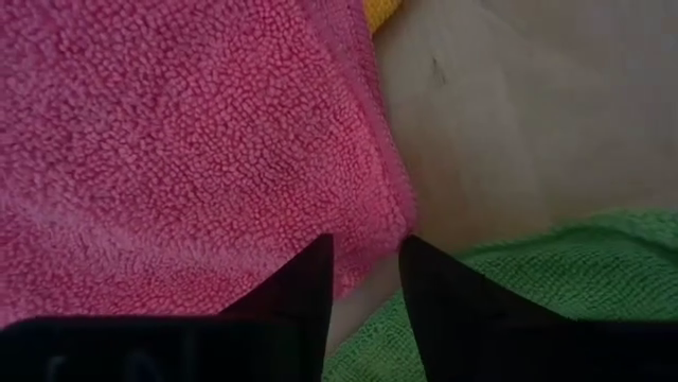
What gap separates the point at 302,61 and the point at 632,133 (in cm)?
10.0

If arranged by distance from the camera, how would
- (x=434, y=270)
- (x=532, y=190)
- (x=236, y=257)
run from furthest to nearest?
(x=236, y=257)
(x=532, y=190)
(x=434, y=270)

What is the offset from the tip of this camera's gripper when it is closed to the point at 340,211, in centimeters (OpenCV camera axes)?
(-1.1, -1.3, 0.8)

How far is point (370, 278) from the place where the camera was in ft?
0.394

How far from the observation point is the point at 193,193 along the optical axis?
121 millimetres

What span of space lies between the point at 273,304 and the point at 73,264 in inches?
4.41

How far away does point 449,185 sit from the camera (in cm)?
11.0

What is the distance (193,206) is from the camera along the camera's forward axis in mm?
122

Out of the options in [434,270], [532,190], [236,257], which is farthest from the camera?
[236,257]

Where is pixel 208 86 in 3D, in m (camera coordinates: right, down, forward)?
(-0.044, -0.036, 0.113)

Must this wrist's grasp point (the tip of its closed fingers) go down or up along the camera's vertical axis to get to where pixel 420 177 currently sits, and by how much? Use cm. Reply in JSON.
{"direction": "up", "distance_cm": 2.4}

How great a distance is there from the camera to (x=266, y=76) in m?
0.112

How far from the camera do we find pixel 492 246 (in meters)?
0.106

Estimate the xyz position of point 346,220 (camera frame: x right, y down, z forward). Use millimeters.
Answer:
(2, 9, 118)

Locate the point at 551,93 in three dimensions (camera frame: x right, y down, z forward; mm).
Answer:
(63, -30, 101)

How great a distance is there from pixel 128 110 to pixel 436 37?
10.5 centimetres

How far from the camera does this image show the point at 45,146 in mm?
118

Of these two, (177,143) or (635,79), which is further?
(177,143)

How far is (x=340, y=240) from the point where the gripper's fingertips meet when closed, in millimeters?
14

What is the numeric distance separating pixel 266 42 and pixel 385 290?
0.300 feet

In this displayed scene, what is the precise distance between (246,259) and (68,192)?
0.067m

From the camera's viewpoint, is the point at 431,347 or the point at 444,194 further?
the point at 444,194

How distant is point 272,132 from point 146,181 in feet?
0.159

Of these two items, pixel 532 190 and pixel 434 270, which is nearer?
pixel 434 270

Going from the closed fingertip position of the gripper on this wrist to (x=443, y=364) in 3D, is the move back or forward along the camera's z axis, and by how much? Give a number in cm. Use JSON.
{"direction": "back", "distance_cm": 3.3}

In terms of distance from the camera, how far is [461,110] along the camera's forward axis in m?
0.108

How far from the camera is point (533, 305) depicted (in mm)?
64
